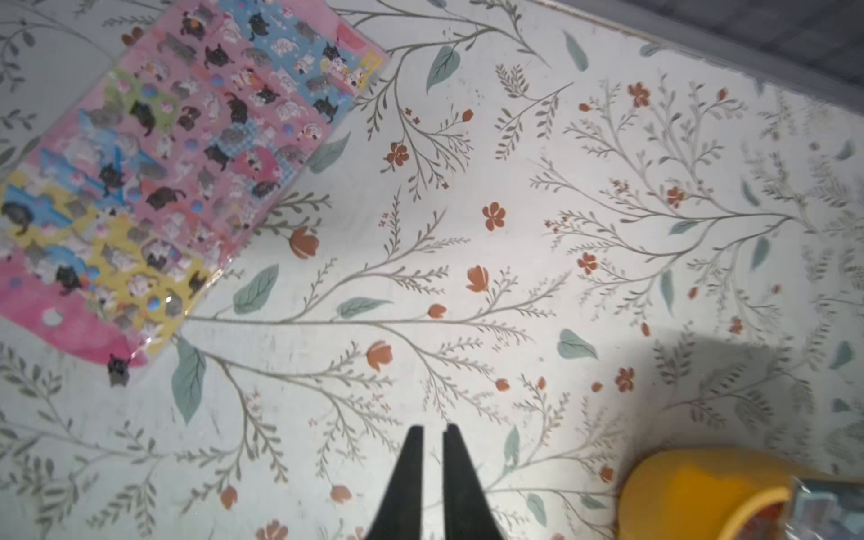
1. how much to move the arm left or right and up or down so it lines up with the pink cat sticker sheet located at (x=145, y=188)
14.7 cm to the left and 5.3 cm up.
2. I need the approach-axis distance from the fingertips to the pink cat sticker sheet.
~9.5 cm.
